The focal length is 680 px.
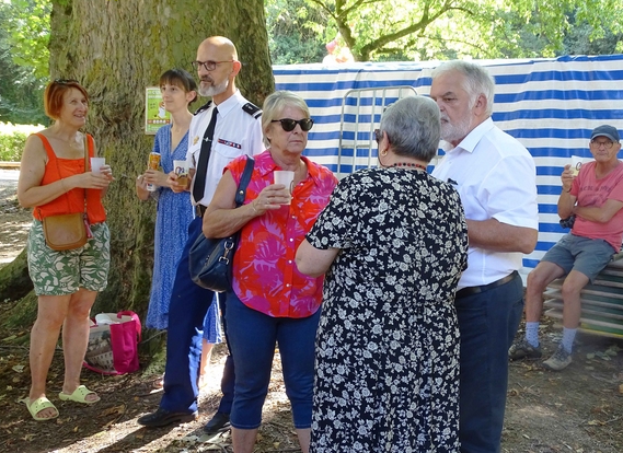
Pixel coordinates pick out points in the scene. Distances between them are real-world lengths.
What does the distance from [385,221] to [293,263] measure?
77cm

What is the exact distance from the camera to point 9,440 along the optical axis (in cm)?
400

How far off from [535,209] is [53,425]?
3.12 metres

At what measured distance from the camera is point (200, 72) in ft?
12.5

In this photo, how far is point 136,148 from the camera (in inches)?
207

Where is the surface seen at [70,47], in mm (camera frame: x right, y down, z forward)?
(-1981, -1472, 5632)

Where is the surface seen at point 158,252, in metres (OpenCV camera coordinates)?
(-0.96, 0.16, 4.29)

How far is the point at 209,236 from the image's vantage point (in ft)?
10.1

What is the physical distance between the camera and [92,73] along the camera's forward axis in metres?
5.39

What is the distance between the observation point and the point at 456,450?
250cm

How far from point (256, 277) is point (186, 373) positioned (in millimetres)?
1208

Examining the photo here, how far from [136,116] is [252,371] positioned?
9.36 feet

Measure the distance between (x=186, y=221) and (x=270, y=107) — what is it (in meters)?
1.38

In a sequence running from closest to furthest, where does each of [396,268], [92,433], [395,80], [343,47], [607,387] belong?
[396,268]
[92,433]
[607,387]
[395,80]
[343,47]

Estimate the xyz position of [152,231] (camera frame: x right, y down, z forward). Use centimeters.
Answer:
(-118, 4, 509)

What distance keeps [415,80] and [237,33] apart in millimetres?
3375

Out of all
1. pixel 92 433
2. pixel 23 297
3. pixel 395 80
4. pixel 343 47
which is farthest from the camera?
pixel 343 47

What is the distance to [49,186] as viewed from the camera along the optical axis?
4002 mm

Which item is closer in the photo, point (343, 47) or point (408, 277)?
point (408, 277)

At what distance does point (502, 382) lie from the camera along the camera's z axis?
108 inches

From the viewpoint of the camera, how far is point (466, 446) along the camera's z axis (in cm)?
279

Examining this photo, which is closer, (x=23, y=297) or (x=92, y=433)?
(x=92, y=433)

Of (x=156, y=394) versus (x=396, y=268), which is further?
(x=156, y=394)
